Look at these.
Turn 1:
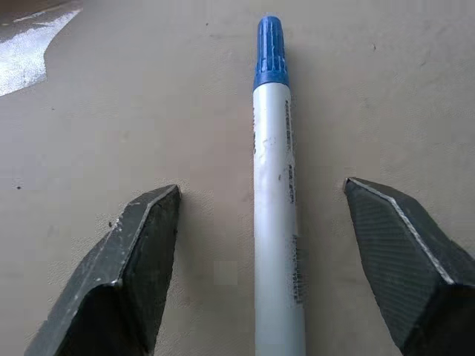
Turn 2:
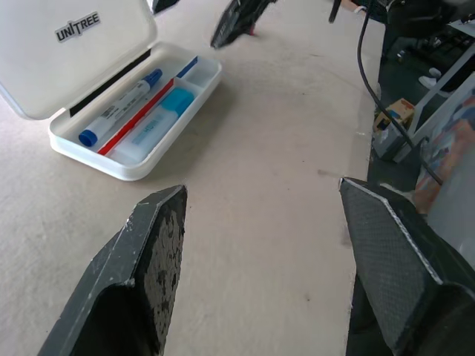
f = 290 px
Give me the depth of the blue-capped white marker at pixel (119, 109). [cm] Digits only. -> 27.5
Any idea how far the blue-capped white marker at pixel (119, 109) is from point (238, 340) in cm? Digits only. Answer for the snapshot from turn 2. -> 22.2
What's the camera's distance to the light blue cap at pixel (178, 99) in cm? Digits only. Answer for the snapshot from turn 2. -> 29.9
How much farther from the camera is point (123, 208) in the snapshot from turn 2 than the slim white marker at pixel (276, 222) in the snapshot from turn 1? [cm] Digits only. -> 12.6
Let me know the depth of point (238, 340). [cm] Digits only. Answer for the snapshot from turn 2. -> 17.5
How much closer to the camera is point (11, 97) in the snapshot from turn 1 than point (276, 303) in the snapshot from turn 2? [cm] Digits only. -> 6.4
